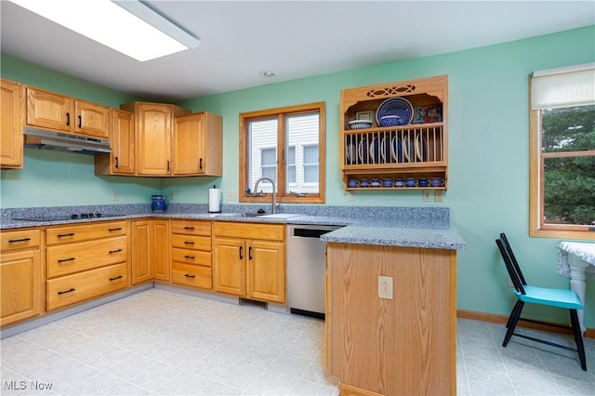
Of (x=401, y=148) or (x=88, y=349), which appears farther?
(x=401, y=148)

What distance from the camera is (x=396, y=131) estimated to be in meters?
2.66

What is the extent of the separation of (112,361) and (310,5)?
282cm

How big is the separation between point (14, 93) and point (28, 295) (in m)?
1.75

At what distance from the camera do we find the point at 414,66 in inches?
113

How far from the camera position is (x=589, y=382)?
1.76 m

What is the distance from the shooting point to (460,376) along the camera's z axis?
1.82 m

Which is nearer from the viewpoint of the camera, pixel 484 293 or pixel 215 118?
pixel 484 293

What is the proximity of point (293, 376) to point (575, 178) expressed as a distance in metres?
2.74

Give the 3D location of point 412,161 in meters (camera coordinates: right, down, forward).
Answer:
(1.04, -0.33, 2.63)

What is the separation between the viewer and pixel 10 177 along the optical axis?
2.78 meters

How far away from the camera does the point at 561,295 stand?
2090mm

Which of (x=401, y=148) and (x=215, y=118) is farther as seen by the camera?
(x=215, y=118)

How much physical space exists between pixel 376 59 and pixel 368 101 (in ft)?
1.43

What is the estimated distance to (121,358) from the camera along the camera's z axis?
79.7 inches

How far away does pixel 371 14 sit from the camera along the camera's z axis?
2164mm

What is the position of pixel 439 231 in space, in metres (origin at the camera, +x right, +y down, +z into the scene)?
(0.90, 0.22, 1.85)

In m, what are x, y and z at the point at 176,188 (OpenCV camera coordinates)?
(-1.75, -0.14, 4.21)

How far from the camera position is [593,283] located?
230 centimetres

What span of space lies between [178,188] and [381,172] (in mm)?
2865

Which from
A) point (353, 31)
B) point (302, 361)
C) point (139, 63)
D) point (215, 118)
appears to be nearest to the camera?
point (302, 361)

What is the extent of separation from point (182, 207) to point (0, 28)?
8.07 feet

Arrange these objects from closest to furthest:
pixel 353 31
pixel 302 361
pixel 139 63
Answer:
pixel 302 361
pixel 353 31
pixel 139 63
